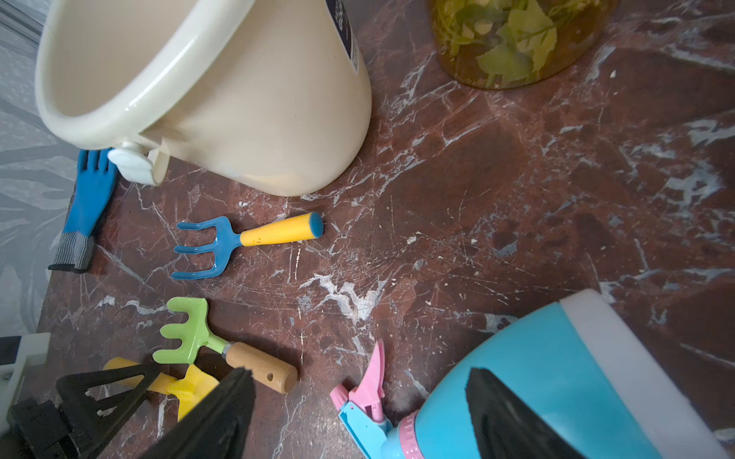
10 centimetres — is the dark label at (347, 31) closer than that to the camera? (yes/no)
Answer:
no
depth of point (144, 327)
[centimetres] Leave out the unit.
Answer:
36.1
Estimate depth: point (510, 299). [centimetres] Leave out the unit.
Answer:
20.0
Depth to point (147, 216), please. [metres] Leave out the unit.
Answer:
0.411
